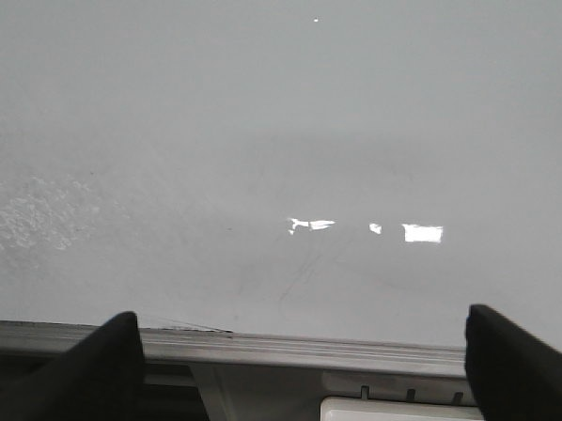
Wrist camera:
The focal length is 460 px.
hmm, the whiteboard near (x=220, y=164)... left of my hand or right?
Left
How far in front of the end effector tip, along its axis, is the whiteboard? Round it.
Roughly 0.20 m
